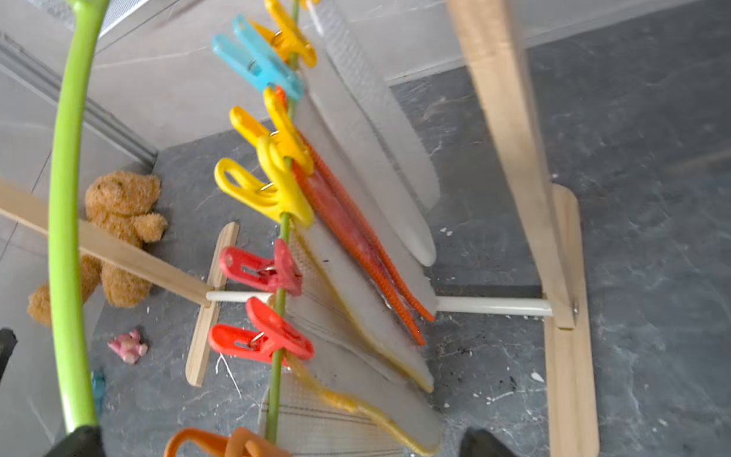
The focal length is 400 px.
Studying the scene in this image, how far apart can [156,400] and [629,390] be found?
1.779ft

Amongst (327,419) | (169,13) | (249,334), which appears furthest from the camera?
(169,13)

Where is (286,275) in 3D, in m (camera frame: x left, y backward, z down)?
(0.038, -0.181, 0.021)

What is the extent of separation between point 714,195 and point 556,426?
210 millimetres

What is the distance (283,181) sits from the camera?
0.619ft

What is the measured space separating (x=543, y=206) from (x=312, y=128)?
12.8 cm

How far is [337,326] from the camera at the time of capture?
224mm

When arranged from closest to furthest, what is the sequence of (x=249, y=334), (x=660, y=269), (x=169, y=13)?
(x=249, y=334)
(x=660, y=269)
(x=169, y=13)

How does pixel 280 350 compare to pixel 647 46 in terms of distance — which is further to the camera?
pixel 647 46

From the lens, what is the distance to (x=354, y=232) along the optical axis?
26.4cm

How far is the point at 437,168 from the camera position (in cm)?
48.6

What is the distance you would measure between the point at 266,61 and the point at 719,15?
0.433m

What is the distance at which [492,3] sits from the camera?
0.112 m

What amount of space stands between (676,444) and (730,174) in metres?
0.198

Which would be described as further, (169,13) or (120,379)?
(120,379)

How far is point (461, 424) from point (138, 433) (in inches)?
17.59

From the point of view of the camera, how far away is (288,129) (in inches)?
7.72

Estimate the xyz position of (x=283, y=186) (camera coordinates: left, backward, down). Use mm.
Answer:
(42, -189, -19)

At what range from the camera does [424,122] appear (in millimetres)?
520

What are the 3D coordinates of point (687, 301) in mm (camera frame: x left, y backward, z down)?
(-232, -350, 50)

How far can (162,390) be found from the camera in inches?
20.89

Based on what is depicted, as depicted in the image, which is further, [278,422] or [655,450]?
[655,450]

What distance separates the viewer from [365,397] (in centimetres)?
23.1
